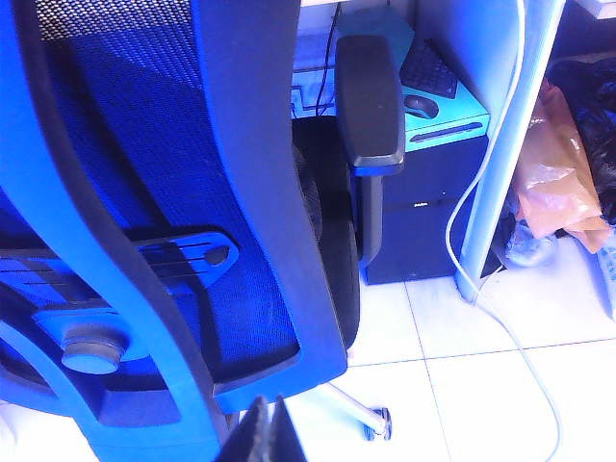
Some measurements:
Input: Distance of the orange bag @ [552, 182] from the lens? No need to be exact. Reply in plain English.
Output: In camera coordinates, the orange bag @ [552, 182] has a depth of 0.86m.
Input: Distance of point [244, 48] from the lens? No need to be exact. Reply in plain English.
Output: In camera coordinates, point [244, 48] has a depth of 0.21m.
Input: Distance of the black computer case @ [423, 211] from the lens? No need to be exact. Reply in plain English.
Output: In camera coordinates, the black computer case @ [423, 211] has a depth of 0.83m.
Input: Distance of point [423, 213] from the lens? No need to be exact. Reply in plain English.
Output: In camera coordinates, point [423, 213] has a depth of 0.84m.
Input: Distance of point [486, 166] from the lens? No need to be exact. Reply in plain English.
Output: In camera coordinates, point [486, 166] has a depth of 0.74m.
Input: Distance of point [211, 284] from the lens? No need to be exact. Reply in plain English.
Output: In camera coordinates, point [211, 284] has a depth of 0.45m.
